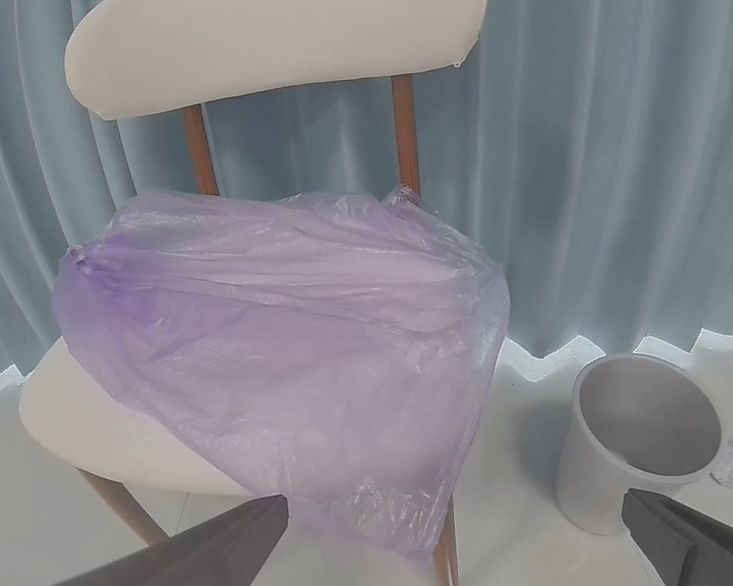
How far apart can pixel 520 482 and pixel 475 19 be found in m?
0.70

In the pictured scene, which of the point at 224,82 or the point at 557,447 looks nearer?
the point at 224,82

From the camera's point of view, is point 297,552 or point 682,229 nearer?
point 297,552

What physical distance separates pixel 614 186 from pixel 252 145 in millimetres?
704

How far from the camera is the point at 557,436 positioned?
636 mm

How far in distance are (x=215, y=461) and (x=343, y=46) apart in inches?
16.31

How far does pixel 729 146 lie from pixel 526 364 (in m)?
0.70

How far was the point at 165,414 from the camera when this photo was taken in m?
0.24

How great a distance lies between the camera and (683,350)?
73.9 centimetres

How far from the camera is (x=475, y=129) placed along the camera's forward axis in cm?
54.6

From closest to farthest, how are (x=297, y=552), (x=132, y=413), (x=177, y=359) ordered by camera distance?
(x=132, y=413) < (x=177, y=359) < (x=297, y=552)

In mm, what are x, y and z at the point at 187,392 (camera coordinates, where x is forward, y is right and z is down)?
(258, -135, 71)

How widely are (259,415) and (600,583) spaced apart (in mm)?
577

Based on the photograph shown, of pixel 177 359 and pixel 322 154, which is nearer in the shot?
pixel 177 359

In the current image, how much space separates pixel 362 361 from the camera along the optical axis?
249 millimetres

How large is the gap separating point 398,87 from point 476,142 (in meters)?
0.17

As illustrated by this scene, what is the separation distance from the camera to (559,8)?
443 mm

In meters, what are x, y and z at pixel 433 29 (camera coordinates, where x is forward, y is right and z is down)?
(0.332, 0.057, -0.277)

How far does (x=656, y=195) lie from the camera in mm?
561

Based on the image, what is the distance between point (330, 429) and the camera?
21.2 centimetres

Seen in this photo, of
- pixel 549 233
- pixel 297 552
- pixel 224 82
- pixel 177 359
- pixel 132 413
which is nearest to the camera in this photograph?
pixel 132 413

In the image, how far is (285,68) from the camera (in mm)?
401

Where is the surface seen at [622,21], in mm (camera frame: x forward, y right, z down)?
(429, 394, -473)
